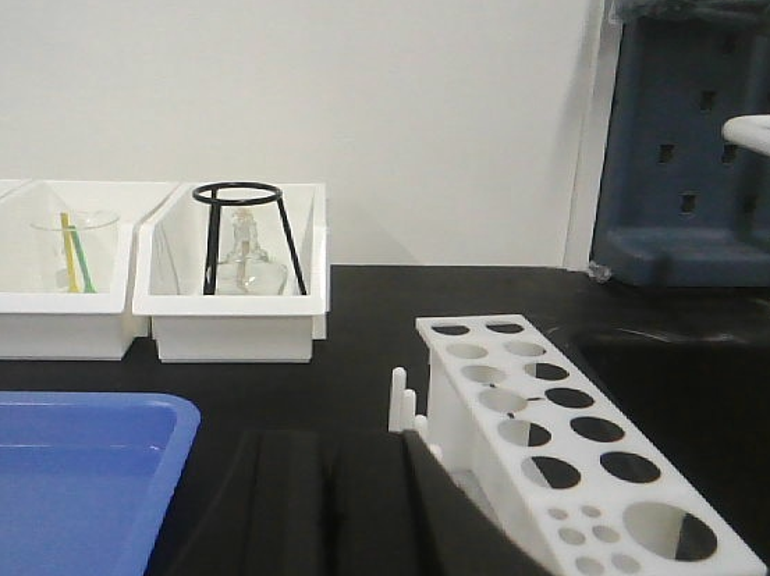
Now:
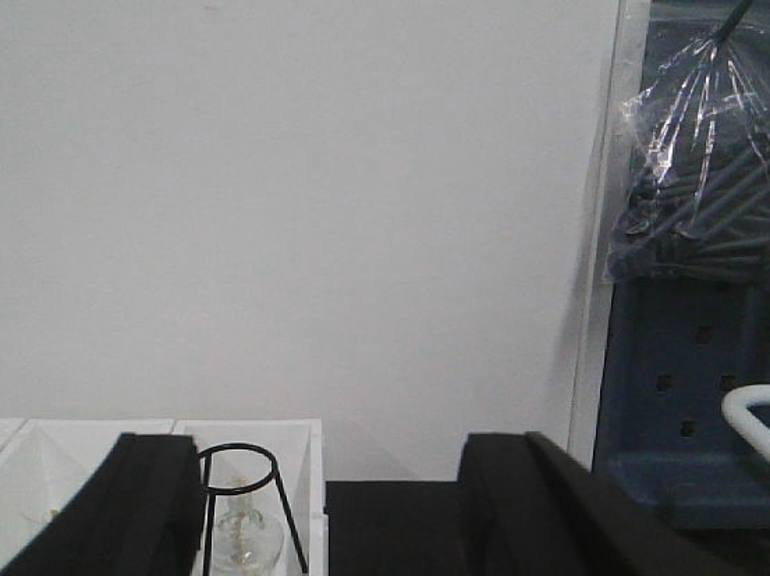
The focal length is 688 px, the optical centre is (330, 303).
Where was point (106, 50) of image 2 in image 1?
out of view
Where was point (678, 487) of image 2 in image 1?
[676, 249]
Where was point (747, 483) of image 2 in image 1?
[744, 248]
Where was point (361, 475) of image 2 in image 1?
[363, 260]
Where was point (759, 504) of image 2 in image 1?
[756, 260]
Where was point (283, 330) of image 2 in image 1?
[287, 103]
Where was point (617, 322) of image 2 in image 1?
[622, 86]
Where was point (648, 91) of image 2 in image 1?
out of view
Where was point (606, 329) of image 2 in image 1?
[611, 97]
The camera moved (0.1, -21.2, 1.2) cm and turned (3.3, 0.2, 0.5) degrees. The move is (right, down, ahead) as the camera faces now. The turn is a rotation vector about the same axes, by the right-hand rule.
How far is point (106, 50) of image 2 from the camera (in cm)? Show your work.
Same point in image 1: out of view, so can't triangulate
Depth by eye ≈ 69.0 cm
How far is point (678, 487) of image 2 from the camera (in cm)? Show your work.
Same point in image 1: (676, 249)
Lens distortion: small
Corrected for the turn = (676, 249) rotated by (-3.3, -0.2, -0.5) degrees = (672, 286)
Shift in y = 286 - 487 = -201 px
Pixels from centre = 286 - 303 = -17 px
Depth = (focal length * move down - pixels from centre * move ahead) / shift = (688 * (-21.2) - (-17) * 1.2) / (-201) = (-14585.6 - (-20.4)) / (-201) = -14565.2 / (-201) = 72.5 cm
